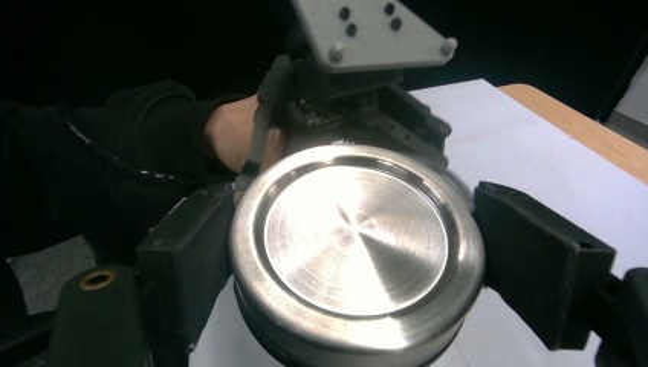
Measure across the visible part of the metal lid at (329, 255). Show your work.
Physical size ≈ 5.9 cm
Edge pixels: (233, 255), (483, 255)
Size in the image = 483 - 233 = 250 px
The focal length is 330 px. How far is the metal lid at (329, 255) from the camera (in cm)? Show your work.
Depth = focal length · physical size / size in the image = 330 · 5.9 / 250 = 7.8 cm
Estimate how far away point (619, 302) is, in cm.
5.9
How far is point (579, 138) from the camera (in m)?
0.476
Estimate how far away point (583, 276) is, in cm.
6.4
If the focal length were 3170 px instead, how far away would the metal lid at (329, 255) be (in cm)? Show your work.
Depth = focal length · physical size / size in the image = 3170 · 5.9 / 250 = 74.8 cm
